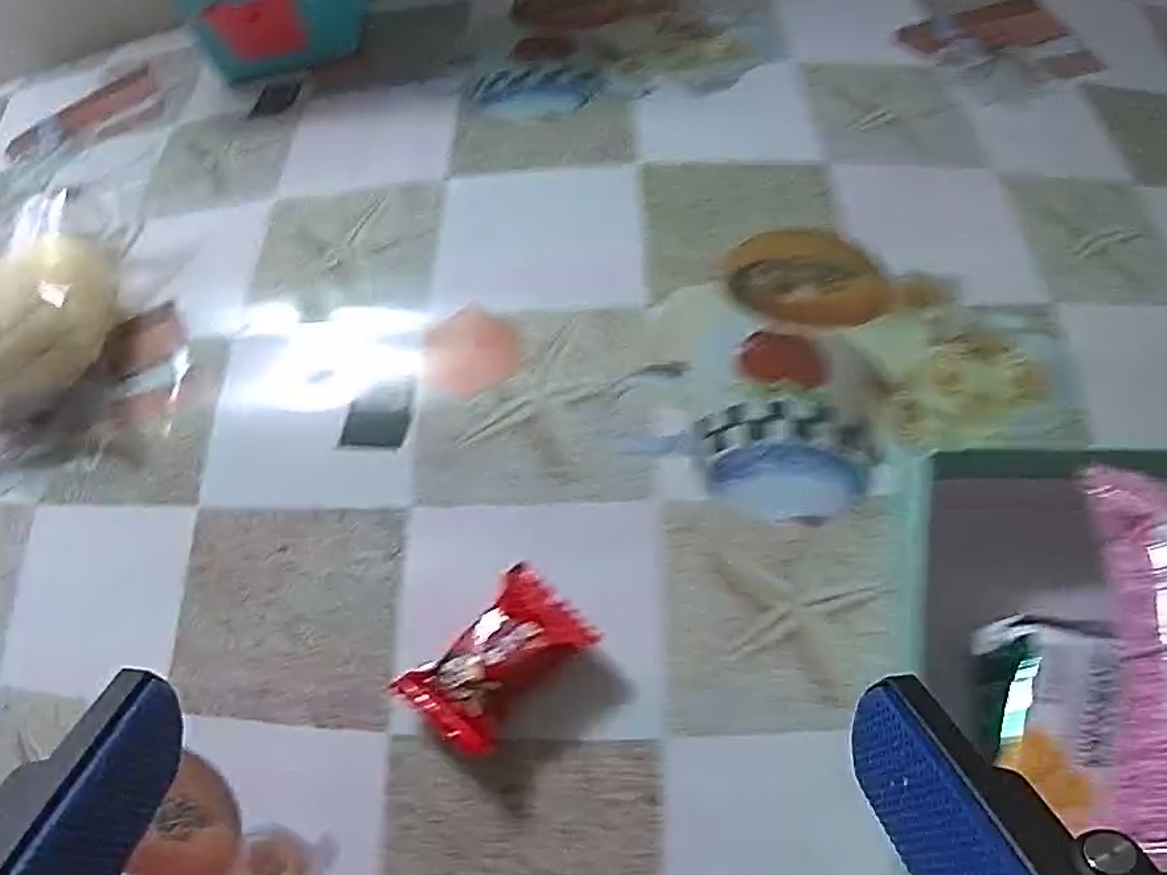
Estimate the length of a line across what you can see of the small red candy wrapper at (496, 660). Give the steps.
Physical size: about 4.4 cm
Edges: (430, 729), (559, 596)
Size in pixels = sqrt((559 - 430)^2 + (729 - 596)^2) = 185 px
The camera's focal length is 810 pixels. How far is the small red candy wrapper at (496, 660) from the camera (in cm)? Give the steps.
Distance from the camera = focal length * physical size / size in pixels = 810 * 4.4 / 185 = 19.3 cm
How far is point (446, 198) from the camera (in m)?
0.27
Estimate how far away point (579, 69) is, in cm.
29.8
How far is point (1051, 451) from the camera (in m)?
0.17
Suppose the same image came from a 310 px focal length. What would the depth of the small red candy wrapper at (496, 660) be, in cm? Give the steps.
Distance from the camera = focal length * physical size / size in pixels = 310 * 4.4 / 185 = 7.4 cm
